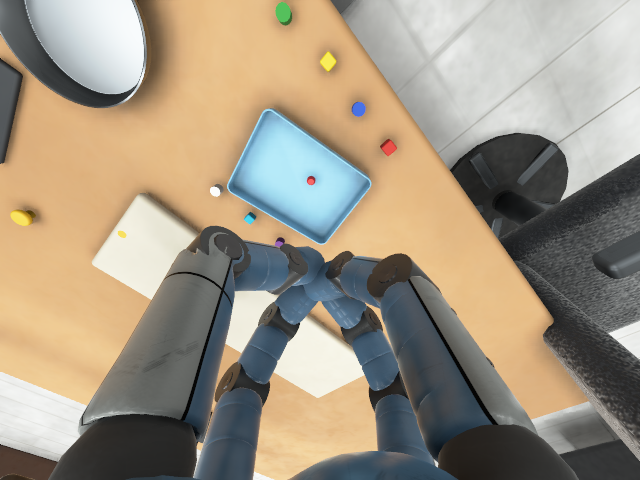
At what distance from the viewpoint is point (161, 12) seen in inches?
10.34

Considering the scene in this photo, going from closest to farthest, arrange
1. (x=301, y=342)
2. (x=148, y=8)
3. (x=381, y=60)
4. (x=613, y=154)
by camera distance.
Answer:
1. (x=148, y=8)
2. (x=301, y=342)
3. (x=381, y=60)
4. (x=613, y=154)

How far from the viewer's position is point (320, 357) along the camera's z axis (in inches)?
20.43

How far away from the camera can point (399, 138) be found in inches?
12.54

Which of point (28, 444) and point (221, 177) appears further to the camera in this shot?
point (28, 444)

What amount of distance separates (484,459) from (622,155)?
5.369 ft

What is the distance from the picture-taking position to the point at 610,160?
104.5 cm

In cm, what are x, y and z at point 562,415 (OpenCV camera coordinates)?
(201.8, 146.1, 206.1)

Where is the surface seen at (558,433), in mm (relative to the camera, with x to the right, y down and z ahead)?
(2132, 1729, 2213)

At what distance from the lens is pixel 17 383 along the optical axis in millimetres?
2031

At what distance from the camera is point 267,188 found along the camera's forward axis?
354mm

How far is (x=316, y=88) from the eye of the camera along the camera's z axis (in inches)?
11.55

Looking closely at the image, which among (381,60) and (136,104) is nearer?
(136,104)

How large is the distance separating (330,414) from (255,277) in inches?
29.36

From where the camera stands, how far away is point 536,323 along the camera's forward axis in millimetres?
478

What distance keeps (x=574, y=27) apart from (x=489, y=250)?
3.396 ft

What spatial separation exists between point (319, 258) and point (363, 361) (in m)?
0.053

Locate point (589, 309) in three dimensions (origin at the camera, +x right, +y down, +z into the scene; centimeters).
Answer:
(77.2, 19.9, 70.9)

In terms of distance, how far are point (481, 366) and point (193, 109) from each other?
37.2 cm

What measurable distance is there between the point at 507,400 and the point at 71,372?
89.7 cm

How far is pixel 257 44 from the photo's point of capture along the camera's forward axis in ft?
0.899

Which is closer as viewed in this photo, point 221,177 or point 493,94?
point 221,177

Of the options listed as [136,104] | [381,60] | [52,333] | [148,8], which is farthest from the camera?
[381,60]
